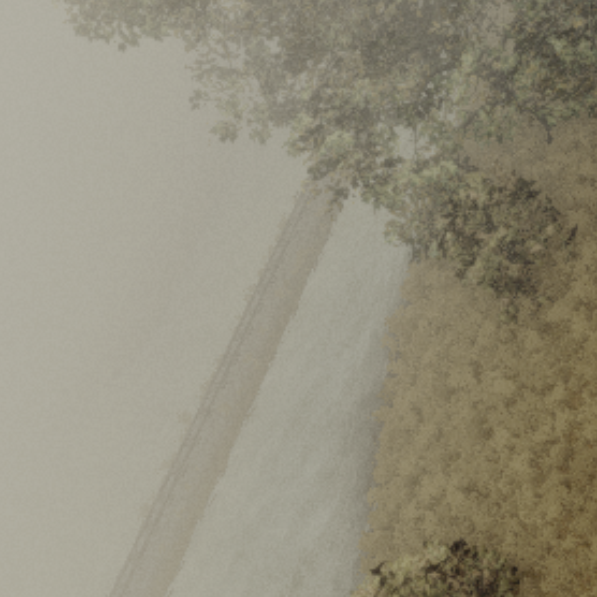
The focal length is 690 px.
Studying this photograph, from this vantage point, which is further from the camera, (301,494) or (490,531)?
(301,494)

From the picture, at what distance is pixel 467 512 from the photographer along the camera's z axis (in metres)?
14.0

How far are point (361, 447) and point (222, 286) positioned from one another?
30.9 meters

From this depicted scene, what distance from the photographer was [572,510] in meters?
11.9

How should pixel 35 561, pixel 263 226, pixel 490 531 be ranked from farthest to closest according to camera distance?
pixel 35 561
pixel 263 226
pixel 490 531

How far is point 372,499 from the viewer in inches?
714

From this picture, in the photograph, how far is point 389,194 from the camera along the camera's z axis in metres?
16.1

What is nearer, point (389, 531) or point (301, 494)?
point (389, 531)

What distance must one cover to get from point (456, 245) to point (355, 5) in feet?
22.2

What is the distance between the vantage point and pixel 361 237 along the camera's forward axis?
30594mm

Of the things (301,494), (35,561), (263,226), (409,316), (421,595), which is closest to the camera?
(421,595)

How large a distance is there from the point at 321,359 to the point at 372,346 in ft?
13.6

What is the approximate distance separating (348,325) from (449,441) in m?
10.9

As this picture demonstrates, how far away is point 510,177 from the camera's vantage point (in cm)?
1486

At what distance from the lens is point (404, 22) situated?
18051 millimetres

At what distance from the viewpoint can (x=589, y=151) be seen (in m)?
17.0

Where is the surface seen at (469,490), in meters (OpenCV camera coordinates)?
(3.97, 4.46, 15.22)

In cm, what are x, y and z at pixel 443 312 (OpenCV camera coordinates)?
(438, 44, 1996)

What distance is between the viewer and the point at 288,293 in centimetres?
3377

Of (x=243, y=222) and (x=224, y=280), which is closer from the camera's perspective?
(x=224, y=280)
